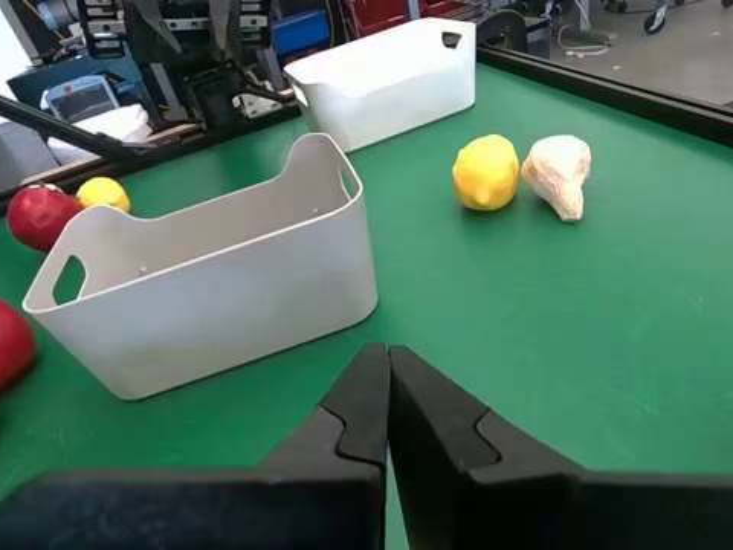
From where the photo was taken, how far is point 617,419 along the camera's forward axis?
217 millimetres

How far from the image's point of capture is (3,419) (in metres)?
0.31

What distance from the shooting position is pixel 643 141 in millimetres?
412

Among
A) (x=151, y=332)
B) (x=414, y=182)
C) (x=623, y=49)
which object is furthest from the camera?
(x=623, y=49)

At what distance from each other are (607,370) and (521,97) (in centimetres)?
40.3

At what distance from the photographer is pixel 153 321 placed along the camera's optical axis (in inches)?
10.22

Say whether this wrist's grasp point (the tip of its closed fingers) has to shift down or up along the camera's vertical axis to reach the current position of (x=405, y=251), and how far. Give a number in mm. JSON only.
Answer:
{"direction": "up", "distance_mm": 36}

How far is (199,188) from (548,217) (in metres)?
0.39

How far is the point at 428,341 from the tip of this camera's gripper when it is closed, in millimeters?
175

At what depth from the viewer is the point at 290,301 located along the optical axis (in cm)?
27.7

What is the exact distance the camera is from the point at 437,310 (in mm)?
300

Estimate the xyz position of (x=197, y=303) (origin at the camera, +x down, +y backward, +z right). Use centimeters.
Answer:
(1.5, -26.0, -9.0)

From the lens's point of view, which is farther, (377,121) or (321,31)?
(321,31)

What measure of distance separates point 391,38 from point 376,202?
0.29 m

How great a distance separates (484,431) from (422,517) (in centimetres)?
2.1

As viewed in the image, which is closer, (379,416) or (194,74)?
(379,416)

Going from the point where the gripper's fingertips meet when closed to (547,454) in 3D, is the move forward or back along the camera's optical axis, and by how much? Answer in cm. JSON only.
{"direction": "back", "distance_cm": 4.6}

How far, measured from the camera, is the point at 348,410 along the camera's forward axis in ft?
0.24

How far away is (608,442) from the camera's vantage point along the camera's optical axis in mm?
210

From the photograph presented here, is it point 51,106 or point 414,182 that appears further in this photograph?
point 51,106

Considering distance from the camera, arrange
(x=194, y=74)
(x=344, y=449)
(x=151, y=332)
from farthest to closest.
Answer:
(x=194, y=74) > (x=151, y=332) > (x=344, y=449)

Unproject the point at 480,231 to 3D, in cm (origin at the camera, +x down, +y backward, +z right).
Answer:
(-3.1, -35.9, 8.1)

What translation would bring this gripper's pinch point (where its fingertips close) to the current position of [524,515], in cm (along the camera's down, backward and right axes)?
(0.3, 6.3, 0.9)

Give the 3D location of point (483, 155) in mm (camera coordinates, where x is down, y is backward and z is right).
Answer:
(-86, -360, 83)

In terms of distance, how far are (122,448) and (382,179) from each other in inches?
12.28

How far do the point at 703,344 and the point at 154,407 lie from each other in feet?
0.96

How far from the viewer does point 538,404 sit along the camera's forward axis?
0.762 feet
